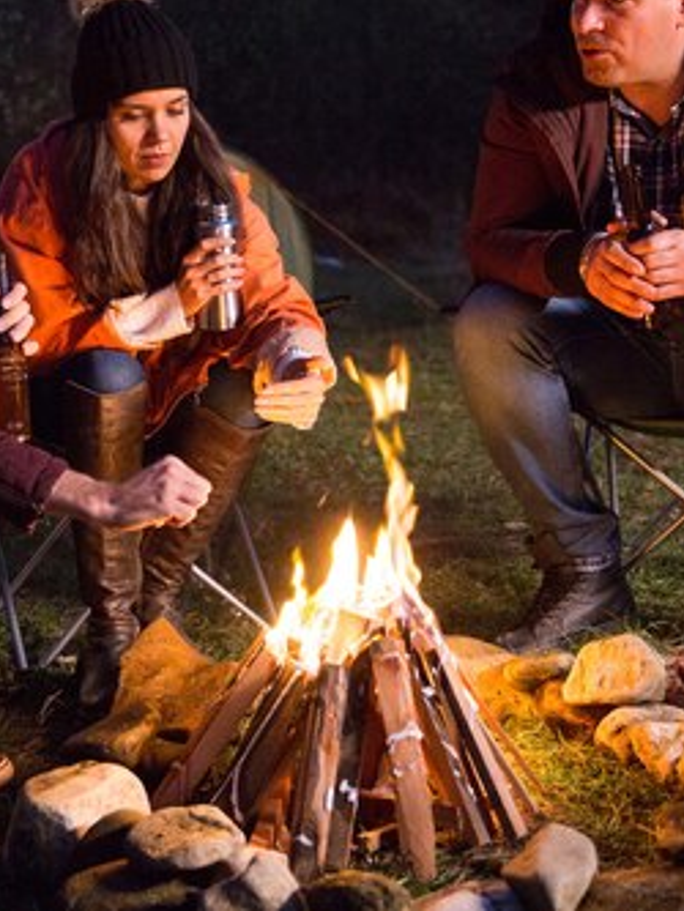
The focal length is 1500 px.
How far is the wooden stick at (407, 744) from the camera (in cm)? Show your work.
Endpoints: (384, 637), (428, 882)
Actual size: about 36.1 cm
Apparent size = sqrt((428 - 384)^2 + (882 - 637)^2) = 249 px
Depth = focal length * actual size / apparent size = 1500 * 36.1 / 249 = 217.5 cm
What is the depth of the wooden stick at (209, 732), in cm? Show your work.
Endpoints: (265, 645), (160, 805)
Actual size: about 29.9 cm
Apparent size = sqrt((265 - 160)^2 + (805 - 645)^2) = 191 px
Depth = focal length * actual size / apparent size = 1500 * 29.9 / 191 = 234.8 cm
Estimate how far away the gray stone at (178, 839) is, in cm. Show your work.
Endpoints: (125, 844), (245, 836)
Actual size: about 15.9 cm
Apparent size = sqrt((245 - 125)^2 + (844 - 836)^2) = 120 px
Depth = focal length * actual size / apparent size = 1500 * 15.9 / 120 = 198.8 cm
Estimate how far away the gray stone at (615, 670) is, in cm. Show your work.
Endpoints: (561, 686), (670, 674)
Actual size: about 19.0 cm
Apparent size = sqrt((670 - 561)^2 + (686 - 674)^2) = 110 px
Depth = focal length * actual size / apparent size = 1500 * 19.0 / 110 = 259.1 cm
